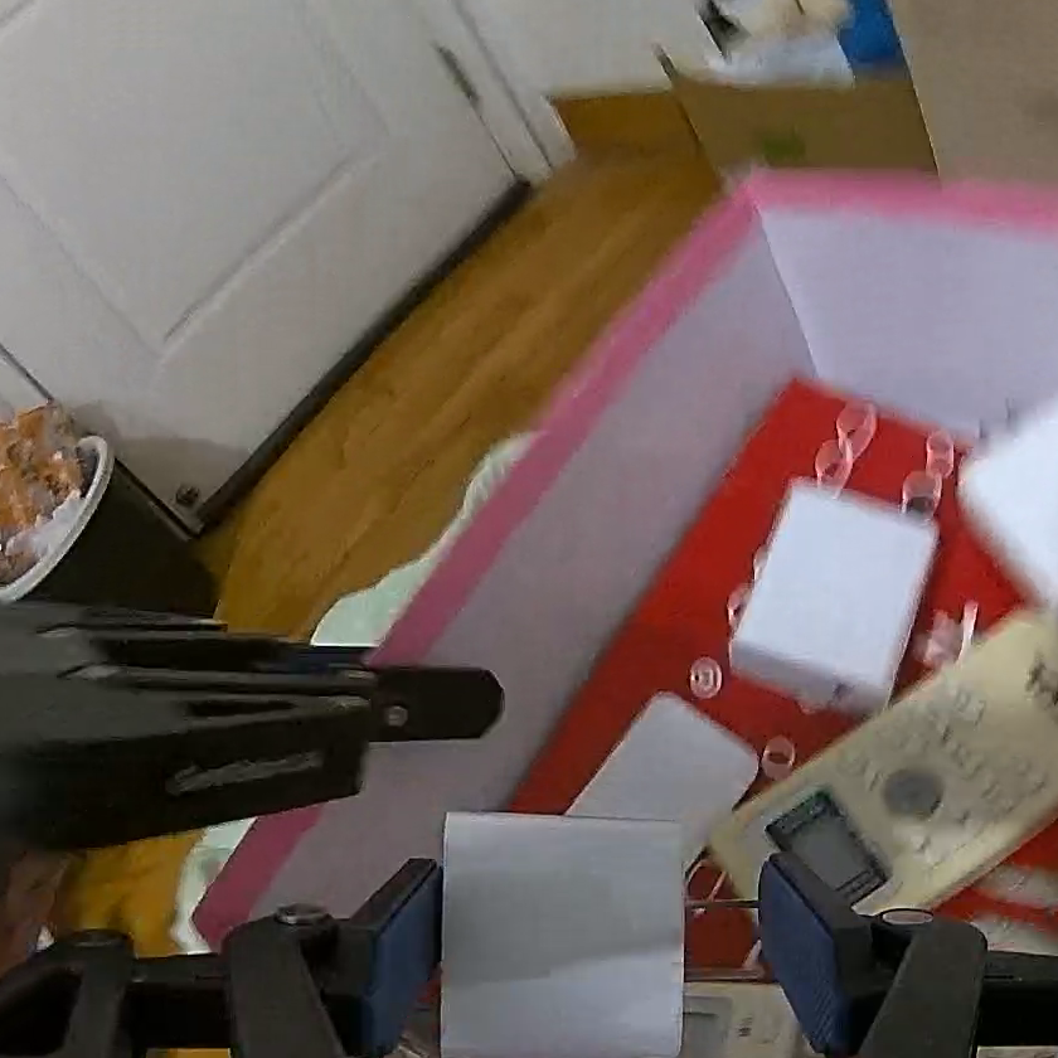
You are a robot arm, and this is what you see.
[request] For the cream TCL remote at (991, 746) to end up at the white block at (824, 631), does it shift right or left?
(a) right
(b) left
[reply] b
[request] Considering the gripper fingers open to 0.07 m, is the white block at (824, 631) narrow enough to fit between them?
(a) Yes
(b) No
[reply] a
